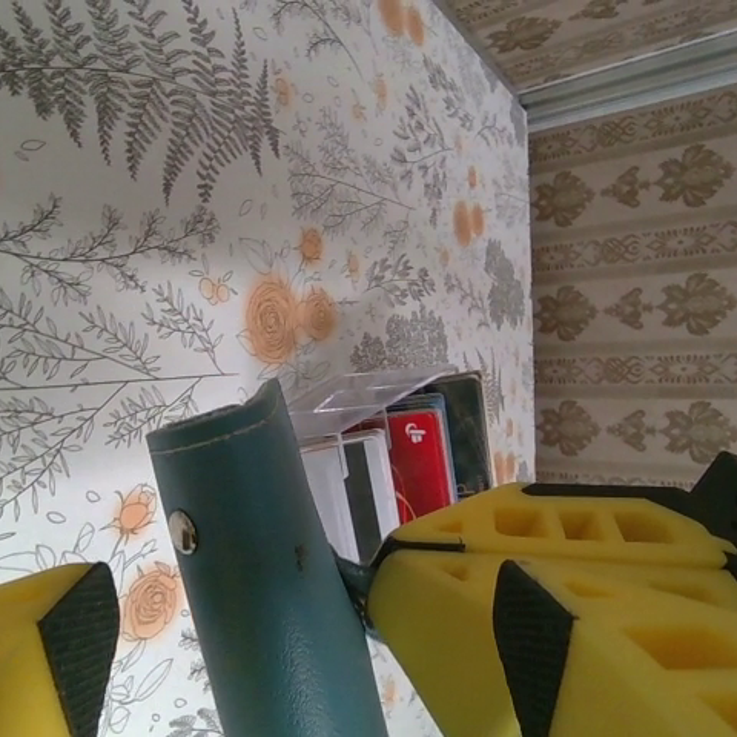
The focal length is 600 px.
[request] Sorting detections by x ascending, would the card holder seen at (235, 507) come after or before an object sitting exactly at the image centre?
[reply] before
[request] For a person standing where the camera is and facing the same way, which hand, right or left, is nearer to the card holder seen at (235, 507)?
[reply] left
